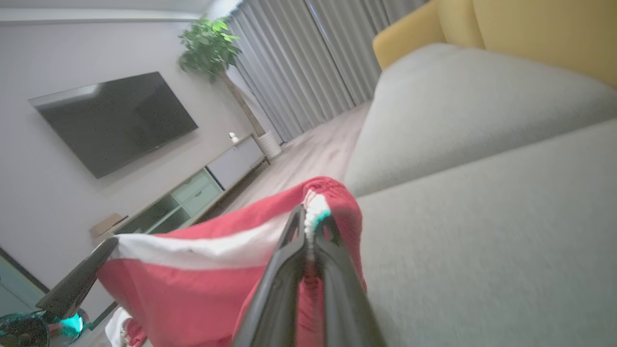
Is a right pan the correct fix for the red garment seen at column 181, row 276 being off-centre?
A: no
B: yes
A: no
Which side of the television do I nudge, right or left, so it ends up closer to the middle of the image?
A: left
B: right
A: left
